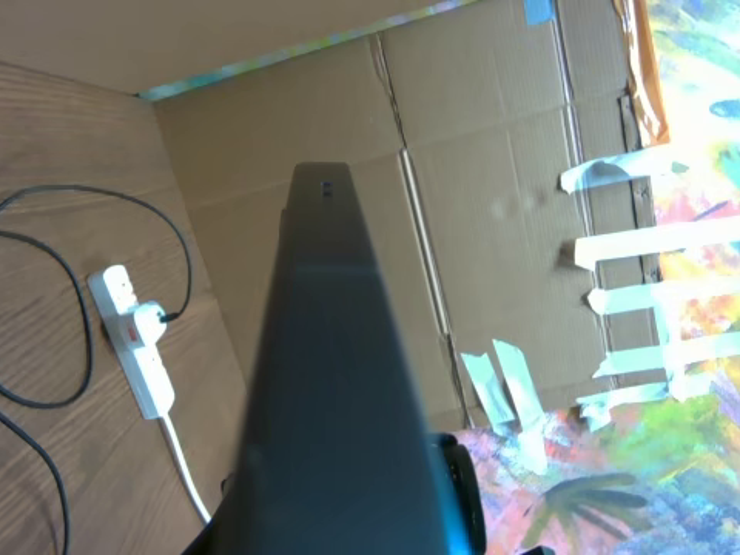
Could you estimate how far the point near (504, 125) is from the camera? Answer: About 93.8 cm
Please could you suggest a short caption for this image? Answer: Gripper above taped cardboard
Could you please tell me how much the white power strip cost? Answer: Sorry, the photo can't show that.
what's the real distance the spot at (523, 125) to the point near (504, 125) Answer: About 3.3 cm
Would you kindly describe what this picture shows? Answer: A dark gripper part extends over flattened brown cardboard, with a white power strip and black cable on a wood-grain surface to the left and strips of pale tape over a colourful painted surface to the right.
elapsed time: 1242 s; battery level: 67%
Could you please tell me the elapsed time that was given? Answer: The elapsed time given is 1242 s.
